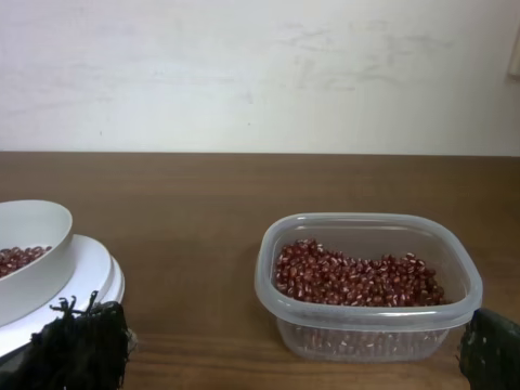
### how far is the round white bowl @ (x=23, y=223) off the gripper centerline, left or right? Give it in inches. Use signs: + is right.
-9.9

### Looking down the gripper's axis, how far ahead of the tips is the round white bowl @ (x=23, y=223)? Give it in inches.
7.9

